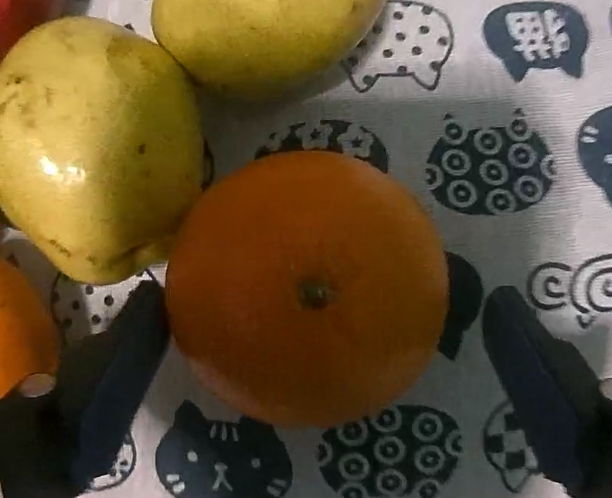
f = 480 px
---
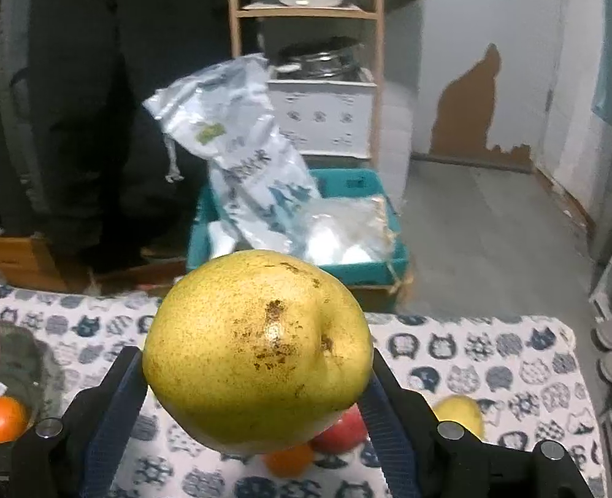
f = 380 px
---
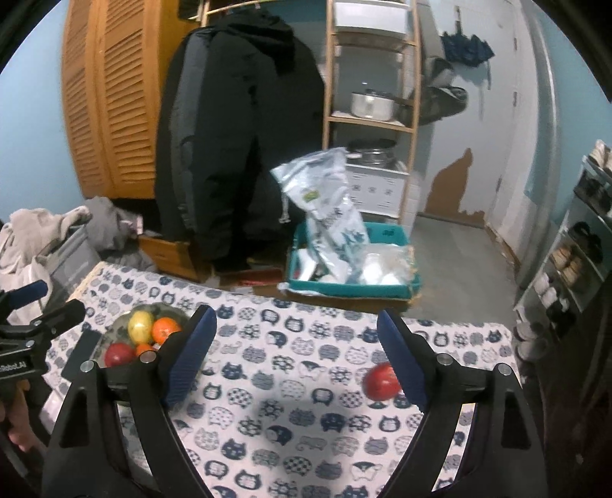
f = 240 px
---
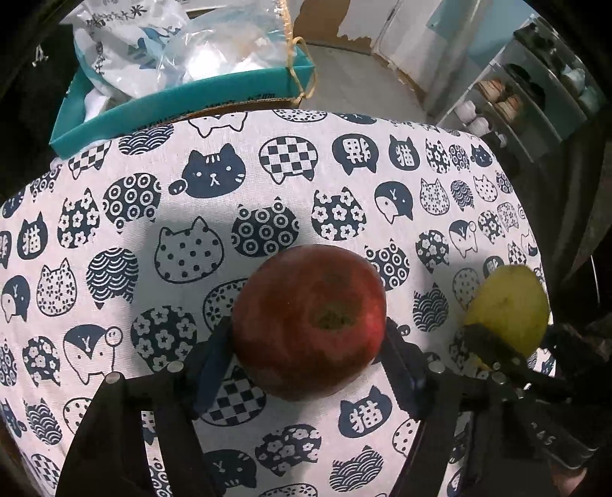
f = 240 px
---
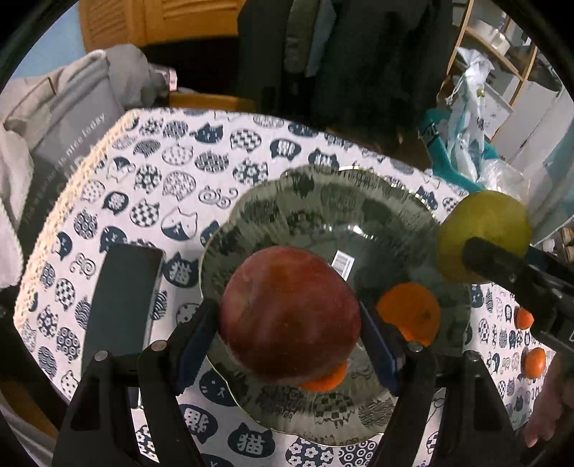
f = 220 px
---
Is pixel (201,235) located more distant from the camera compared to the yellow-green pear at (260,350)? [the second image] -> yes
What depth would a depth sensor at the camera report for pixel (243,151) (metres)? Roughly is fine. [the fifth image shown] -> 0.25
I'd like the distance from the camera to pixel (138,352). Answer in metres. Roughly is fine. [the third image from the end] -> 0.35
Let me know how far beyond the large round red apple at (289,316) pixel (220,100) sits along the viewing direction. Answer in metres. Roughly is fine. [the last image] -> 0.47
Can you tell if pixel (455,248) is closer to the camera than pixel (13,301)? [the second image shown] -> no
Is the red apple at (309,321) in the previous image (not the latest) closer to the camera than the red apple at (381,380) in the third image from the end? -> yes
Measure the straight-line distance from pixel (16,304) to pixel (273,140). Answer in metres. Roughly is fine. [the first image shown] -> 0.09
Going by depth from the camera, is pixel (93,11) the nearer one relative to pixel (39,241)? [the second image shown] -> yes
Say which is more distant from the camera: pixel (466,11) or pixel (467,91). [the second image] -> pixel (467,91)
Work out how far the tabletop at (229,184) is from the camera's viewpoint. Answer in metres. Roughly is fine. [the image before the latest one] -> 0.13
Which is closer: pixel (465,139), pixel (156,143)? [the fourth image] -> pixel (156,143)
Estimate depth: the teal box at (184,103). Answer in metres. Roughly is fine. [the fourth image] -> 0.20
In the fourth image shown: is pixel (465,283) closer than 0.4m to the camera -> yes
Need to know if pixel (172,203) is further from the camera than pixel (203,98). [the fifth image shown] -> no
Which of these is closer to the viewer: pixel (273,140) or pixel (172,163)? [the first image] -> pixel (172,163)
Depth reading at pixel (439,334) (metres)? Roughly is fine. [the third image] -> 0.40
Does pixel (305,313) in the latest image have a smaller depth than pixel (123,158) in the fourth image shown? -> yes
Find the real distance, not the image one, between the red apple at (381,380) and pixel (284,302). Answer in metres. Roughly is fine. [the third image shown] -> 0.25
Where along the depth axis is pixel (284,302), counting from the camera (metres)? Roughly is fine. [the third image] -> 0.48
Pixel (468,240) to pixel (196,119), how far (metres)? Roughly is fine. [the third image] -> 1.71
